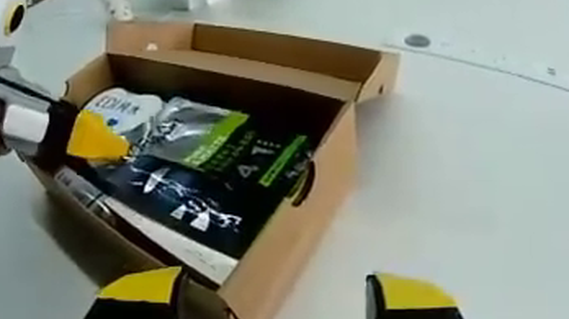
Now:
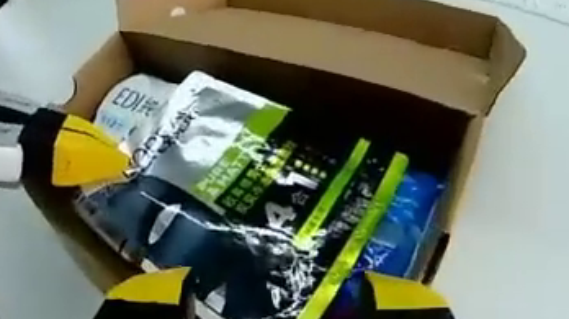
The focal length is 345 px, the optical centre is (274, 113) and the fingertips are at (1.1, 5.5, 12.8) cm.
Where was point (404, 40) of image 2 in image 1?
[325, 75]
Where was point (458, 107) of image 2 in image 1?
[335, 96]
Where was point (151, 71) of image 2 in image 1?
[127, 86]
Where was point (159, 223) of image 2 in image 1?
[147, 185]
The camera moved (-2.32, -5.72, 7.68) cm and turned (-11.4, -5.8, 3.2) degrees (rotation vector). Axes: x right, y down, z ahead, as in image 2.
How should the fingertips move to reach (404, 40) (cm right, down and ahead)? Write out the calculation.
Same point in image 1: (325, 75)
Lens distortion: too large to triangulate
Depth by eye ~ 28.6 cm
Right of the camera ~ 11.5 cm
Down from the camera ~ -6.5 cm
Offset = (right, down, depth) - fingertips = (11.5, -6.5, 28.6) - (1.1, 5.5, 12.8) = (10.4, -12.0, 15.8) cm
If I closed now, would that point be between the fingertips? no
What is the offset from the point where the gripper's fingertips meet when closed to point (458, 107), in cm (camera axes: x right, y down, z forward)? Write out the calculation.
Same point in image 1: (335, 96)
Lens distortion: too large to triangulate
Depth by eye ~ 14.6 cm
Right of the camera ~ 8.7 cm
Down from the camera ~ -0.3 cm
Offset = (right, down, depth) - fingertips = (8.7, -0.3, 14.6) - (1.1, 5.5, 12.8) = (7.6, -5.8, 1.8) cm
If I closed now, would that point be between the fingertips? no
